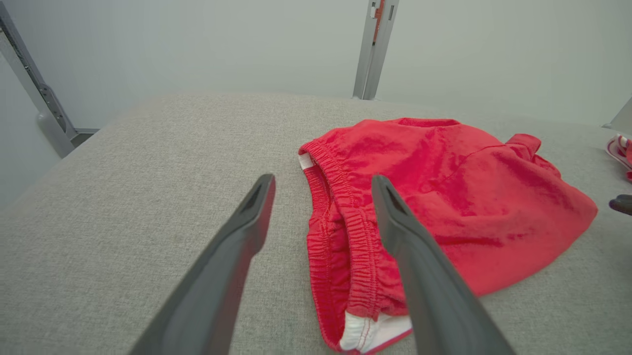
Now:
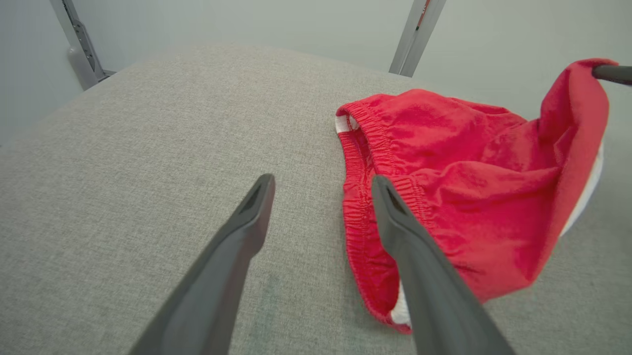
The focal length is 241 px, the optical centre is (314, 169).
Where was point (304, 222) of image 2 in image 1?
[278, 261]
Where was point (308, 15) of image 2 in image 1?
[269, 52]
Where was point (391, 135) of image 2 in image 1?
[347, 168]
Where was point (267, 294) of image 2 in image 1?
[251, 336]
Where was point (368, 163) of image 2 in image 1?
[331, 196]
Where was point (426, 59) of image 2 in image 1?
[384, 77]
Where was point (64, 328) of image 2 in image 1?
out of view
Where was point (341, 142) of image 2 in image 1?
[307, 178]
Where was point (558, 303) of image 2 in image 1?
[517, 297]
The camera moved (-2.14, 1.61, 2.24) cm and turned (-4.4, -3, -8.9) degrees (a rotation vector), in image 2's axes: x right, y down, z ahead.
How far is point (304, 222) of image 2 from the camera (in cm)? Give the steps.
In image 1: (278, 261)
Lens distortion: small
With the camera's turn undone = (278, 261) rotated by (4.4, 3, 8.9) degrees = (280, 234)
Shift in x = 280 - 304 = -24 px
Pixels from centre = 280 - 314 = -34 px
Depth = (focal length * move right - pixels from centre * move ahead) / shift = (241 * (-2.14) - (-34) * 2.24) / (-24) = (-515.74 - (-76.16)) / (-24) = -439.58 / (-24) = 18.3 cm
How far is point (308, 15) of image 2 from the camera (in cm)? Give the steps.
In image 1: (269, 52)
Lens distortion: small
With the camera's turn undone = (269, 52) rotated by (4.4, 3, 8.9) degrees = (301, 24)
Shift in y = 24 - 15 = 9 px, too small to triangulate
Depth by eye ≈ 65.0 cm
